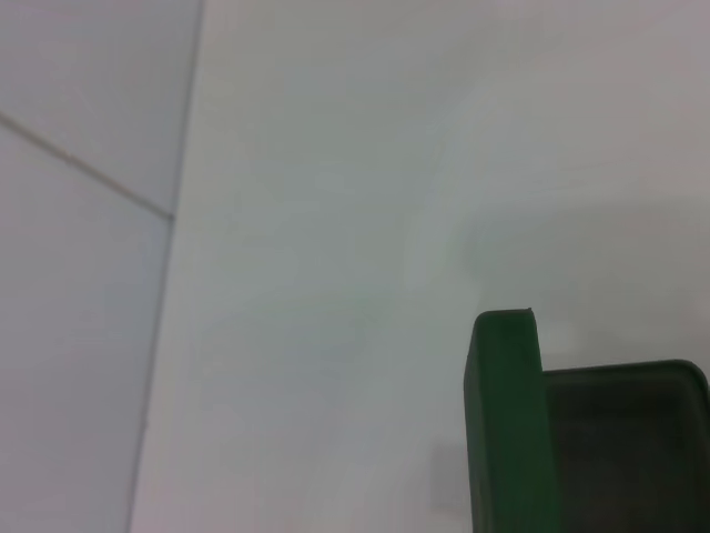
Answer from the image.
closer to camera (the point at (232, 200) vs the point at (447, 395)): the point at (447, 395)
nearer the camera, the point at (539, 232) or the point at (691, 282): the point at (691, 282)
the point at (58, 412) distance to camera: 13.9in
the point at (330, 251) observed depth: 14.6in
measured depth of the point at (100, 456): 14.5in
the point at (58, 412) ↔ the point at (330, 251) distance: 6.5in
